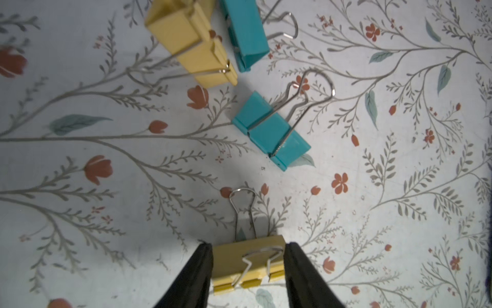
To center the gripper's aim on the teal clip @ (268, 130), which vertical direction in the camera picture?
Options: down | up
up
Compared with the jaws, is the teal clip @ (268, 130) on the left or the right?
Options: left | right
right
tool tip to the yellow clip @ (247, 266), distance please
0.5 inches
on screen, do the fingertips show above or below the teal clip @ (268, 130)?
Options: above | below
below
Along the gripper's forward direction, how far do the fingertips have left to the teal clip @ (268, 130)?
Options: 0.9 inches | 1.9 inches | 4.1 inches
1.9 inches
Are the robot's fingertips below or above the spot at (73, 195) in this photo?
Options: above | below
below
